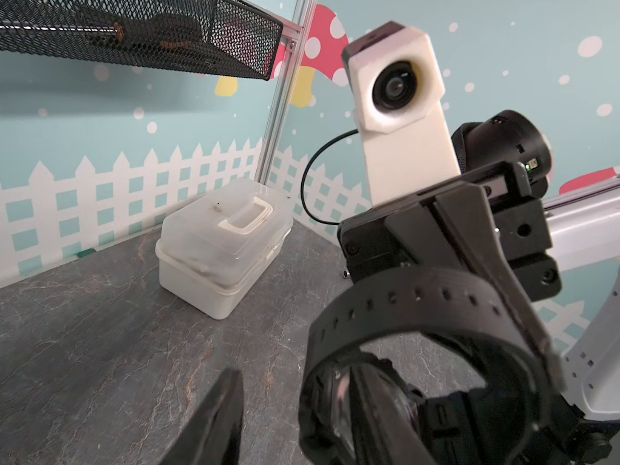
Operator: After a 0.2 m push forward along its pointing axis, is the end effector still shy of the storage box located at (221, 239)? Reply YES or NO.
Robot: YES.
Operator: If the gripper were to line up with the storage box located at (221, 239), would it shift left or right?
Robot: Left.
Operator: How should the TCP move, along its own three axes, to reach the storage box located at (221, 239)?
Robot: 0.110 m left, 0.134 m down and 0.322 m forward.
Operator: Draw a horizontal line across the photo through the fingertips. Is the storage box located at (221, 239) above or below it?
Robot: Above.
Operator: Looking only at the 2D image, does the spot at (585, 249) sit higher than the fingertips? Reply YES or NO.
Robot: YES.
